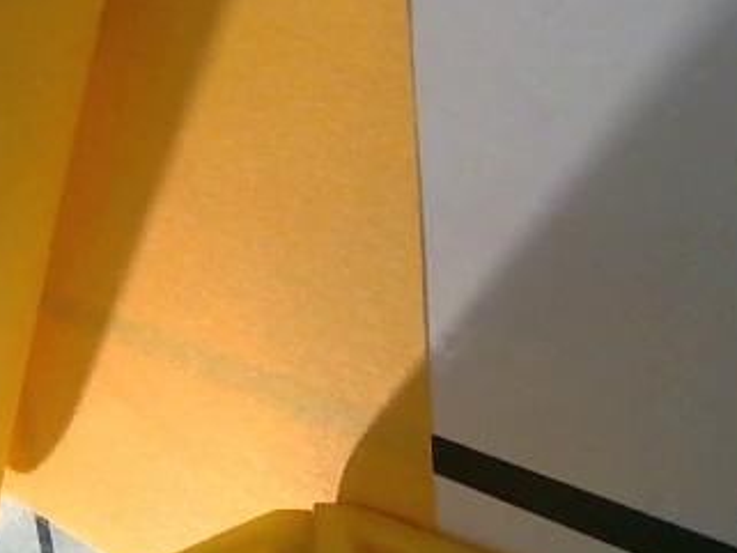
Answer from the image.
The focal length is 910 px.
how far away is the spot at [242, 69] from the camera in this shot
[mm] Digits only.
83
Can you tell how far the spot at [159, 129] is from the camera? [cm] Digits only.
9.2
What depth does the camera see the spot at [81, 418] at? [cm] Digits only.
11.9
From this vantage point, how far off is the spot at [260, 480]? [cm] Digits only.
10.0
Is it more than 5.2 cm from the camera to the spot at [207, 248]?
yes
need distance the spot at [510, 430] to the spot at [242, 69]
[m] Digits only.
0.040
